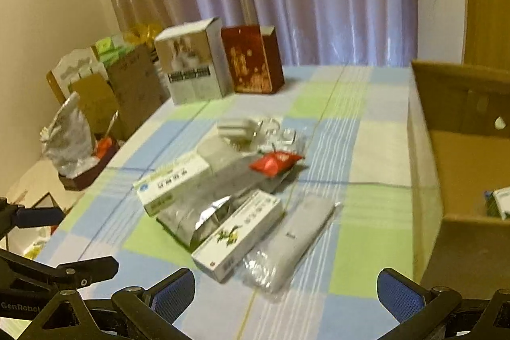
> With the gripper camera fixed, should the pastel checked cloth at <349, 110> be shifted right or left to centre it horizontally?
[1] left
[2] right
1
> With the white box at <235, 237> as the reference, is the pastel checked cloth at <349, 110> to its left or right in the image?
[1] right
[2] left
1
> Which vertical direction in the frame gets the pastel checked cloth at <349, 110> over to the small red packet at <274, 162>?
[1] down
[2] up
1
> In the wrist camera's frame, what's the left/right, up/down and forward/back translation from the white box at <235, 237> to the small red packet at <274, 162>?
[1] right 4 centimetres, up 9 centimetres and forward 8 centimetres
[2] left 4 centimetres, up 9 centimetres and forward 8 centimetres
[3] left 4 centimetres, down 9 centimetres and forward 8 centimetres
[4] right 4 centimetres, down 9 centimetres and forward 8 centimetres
1
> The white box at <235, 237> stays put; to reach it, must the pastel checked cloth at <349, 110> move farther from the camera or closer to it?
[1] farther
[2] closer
2
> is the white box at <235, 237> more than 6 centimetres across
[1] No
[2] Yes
1
